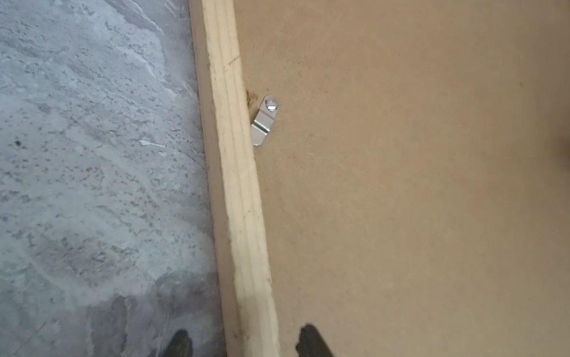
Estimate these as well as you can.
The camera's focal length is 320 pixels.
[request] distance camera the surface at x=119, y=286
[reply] Roughly 11.2 centimeters.
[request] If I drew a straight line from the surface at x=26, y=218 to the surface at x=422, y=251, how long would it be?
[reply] Roughly 17.1 centimeters in a straight line.
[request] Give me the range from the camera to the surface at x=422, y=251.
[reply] 17.1 centimeters, roughly.
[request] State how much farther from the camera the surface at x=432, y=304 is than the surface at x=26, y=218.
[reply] Estimated 6.6 centimeters.
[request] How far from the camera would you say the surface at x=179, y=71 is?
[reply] It's about 13.6 centimeters away.
